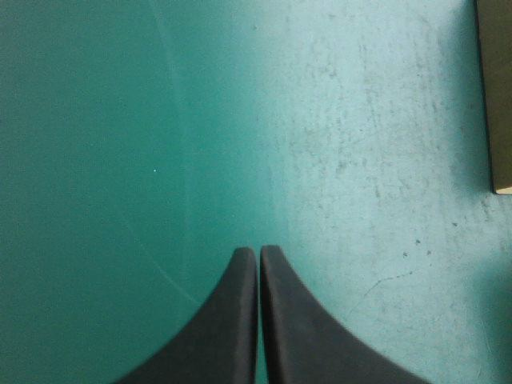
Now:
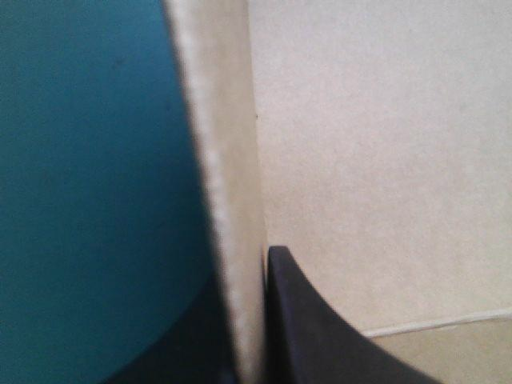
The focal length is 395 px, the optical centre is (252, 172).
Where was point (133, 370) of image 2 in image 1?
on the gripper
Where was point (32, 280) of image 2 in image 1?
hidden
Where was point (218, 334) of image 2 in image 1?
on the gripper
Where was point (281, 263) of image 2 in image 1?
on the gripper
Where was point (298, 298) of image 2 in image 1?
on the gripper
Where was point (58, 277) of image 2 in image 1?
hidden
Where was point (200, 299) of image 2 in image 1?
on the gripper
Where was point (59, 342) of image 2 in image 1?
out of view
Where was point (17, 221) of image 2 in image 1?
hidden
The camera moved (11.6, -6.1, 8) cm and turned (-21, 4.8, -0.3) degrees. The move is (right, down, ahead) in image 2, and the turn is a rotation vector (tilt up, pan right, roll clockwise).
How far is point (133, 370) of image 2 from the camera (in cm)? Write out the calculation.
Same point in image 1: it moves with the camera, so can't triangulate
Estimated depth: about 6.2 cm
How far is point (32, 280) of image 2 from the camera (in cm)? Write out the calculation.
Same point in image 1: hidden, so can't triangulate
Estimated depth: about 23.0 cm
